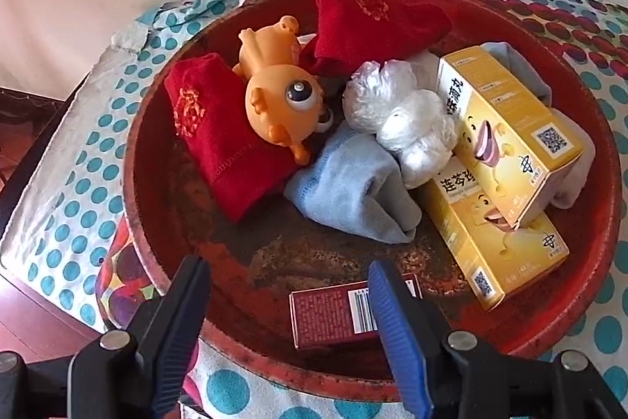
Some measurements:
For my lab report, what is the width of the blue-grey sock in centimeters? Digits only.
4.9
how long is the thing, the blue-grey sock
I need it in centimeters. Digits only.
6.9
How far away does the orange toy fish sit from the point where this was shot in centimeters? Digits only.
20.6
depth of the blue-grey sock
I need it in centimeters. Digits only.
19.2
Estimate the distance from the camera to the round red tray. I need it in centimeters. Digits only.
17.0
